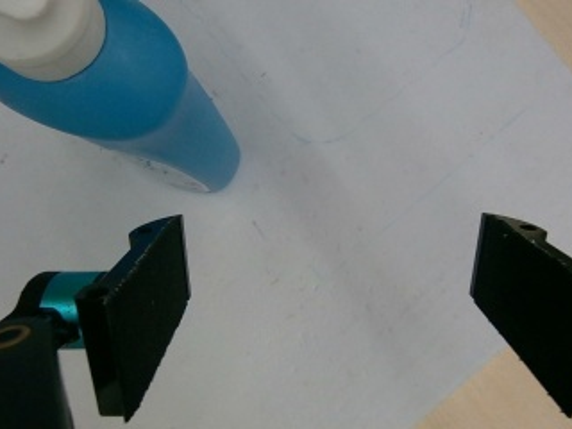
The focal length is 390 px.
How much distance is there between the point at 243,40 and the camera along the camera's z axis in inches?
11.61

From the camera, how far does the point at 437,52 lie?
11.67 inches

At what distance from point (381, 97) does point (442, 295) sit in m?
0.154

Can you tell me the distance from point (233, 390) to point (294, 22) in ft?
0.908

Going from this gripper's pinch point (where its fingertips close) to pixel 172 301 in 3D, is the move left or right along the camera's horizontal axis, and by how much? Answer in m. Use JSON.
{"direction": "left", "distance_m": 0.037}

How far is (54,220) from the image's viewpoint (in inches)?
11.15

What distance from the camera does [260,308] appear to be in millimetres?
280

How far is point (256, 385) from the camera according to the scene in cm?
27.6

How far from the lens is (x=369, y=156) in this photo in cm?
29.0

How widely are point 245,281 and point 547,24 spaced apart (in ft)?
1.058

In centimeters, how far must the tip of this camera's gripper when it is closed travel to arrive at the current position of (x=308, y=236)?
17.3

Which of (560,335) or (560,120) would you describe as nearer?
(560,335)

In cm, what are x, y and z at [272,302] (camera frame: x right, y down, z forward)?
(-1.0, 6.4, 28.1)

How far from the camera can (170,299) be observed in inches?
3.59

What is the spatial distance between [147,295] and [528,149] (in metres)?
0.308

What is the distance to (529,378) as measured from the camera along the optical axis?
285mm

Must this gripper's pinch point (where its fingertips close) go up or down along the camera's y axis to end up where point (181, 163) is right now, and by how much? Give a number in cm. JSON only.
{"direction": "up", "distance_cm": 3.3}

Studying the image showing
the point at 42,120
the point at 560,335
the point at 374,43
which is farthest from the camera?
the point at 374,43

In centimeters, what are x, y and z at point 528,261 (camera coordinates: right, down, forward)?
(5.1, 1.0, 8.1)

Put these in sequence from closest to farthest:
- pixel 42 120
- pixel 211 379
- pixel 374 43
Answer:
pixel 42 120, pixel 211 379, pixel 374 43

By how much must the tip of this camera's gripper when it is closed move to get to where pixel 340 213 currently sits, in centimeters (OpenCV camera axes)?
(3.0, -0.7, 17.4)

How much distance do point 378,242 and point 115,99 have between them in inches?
8.14

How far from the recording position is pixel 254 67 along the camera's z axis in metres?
0.293

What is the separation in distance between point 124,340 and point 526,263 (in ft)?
0.266

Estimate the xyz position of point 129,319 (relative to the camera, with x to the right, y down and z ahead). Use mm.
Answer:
(-28, 19, 70)

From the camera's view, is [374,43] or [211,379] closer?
[211,379]

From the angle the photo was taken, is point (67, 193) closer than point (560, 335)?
No
